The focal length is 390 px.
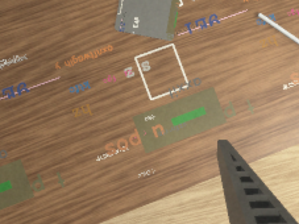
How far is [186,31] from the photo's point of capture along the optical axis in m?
0.354

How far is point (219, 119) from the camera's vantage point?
35.3cm

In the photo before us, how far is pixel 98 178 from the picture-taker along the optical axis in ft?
1.131

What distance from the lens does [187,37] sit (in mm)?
354

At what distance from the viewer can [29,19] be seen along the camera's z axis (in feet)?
1.137

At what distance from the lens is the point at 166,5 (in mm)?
353

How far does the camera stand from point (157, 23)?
352 mm

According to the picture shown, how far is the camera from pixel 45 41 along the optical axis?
346 mm
